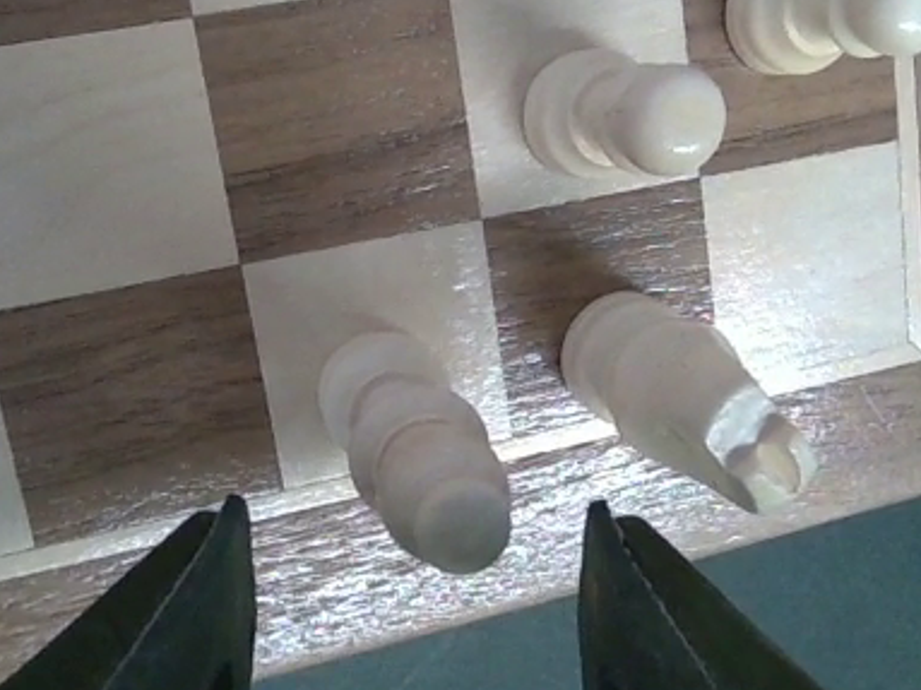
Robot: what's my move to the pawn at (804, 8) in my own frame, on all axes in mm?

45 mm to the right, 48 mm up and 40 mm forward, relative to the hand.

